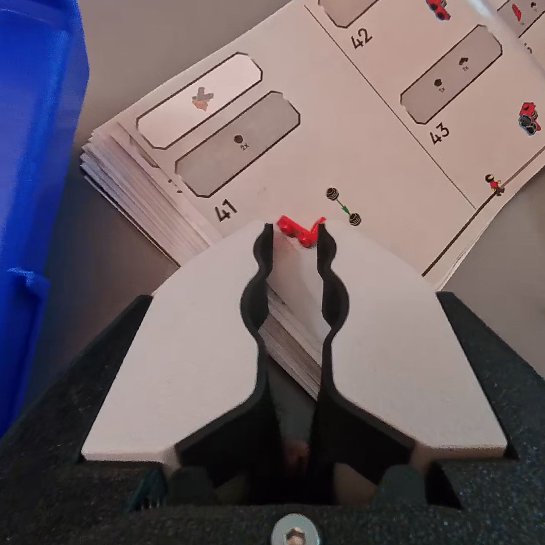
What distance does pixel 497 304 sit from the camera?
0.584 feet

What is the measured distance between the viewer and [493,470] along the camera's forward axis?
6.0 centimetres

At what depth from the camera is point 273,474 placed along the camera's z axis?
14.5cm

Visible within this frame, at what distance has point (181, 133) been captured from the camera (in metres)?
0.15

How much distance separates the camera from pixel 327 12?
0.565 ft

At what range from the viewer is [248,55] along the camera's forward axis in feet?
0.53

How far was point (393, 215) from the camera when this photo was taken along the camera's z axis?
0.17m

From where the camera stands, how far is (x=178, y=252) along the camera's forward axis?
14.6cm

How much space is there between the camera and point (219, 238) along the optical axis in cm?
15.0
